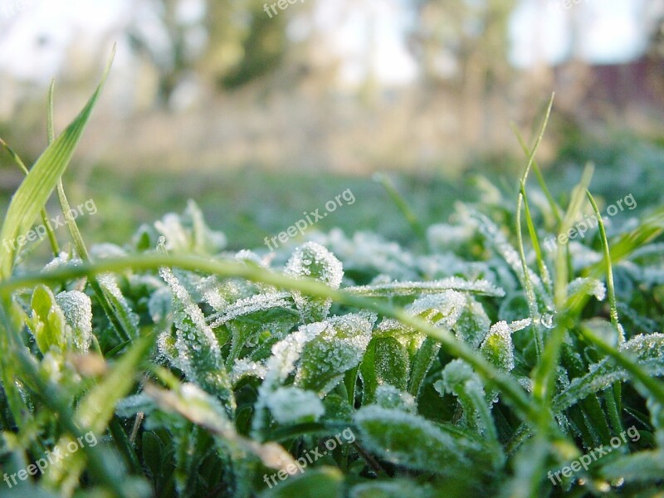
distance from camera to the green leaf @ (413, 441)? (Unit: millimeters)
146 millimeters

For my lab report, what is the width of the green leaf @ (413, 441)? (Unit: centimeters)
0.9 centimeters

